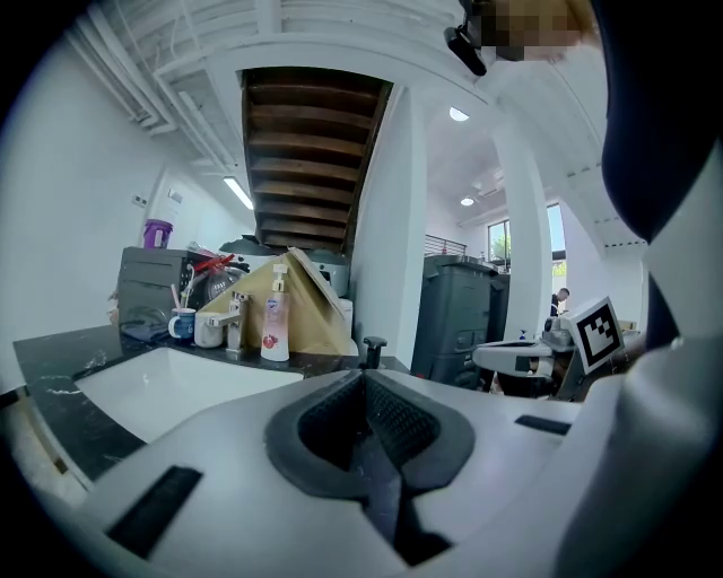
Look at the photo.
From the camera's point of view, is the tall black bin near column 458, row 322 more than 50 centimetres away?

Yes.

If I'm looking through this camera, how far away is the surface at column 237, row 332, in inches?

15.9 inches from the camera.

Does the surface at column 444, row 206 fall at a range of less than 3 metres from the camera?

No.

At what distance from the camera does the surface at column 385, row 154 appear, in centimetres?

It's 132.8 centimetres away.

